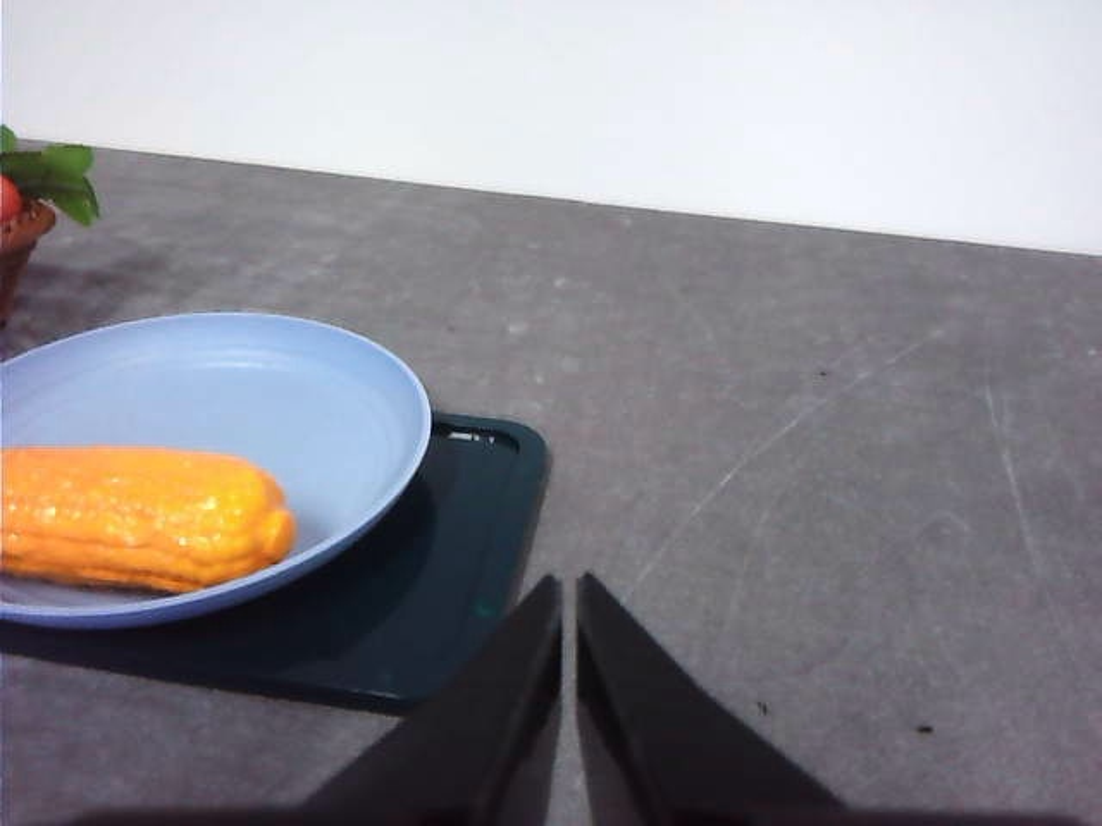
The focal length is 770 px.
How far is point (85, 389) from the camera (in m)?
0.369
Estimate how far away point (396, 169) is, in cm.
69.7
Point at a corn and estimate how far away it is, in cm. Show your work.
Location: (124, 517)
Opposite edges: (144, 587), (148, 447)
Size in pixels = √((148 - 144)² + (587 - 447)²) = 140 px
Real size ≈ 4.8 cm
Distance = focal length · real size / size in pixels = 770 · 4.8 / 140 = 26.4 cm
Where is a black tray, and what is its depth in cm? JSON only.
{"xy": [372, 628], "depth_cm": 26.5}
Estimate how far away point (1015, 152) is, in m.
0.616
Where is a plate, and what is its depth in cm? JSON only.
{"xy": [300, 396], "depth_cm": 38.5}
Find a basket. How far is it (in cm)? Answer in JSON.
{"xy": [21, 231], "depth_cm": 39.5}
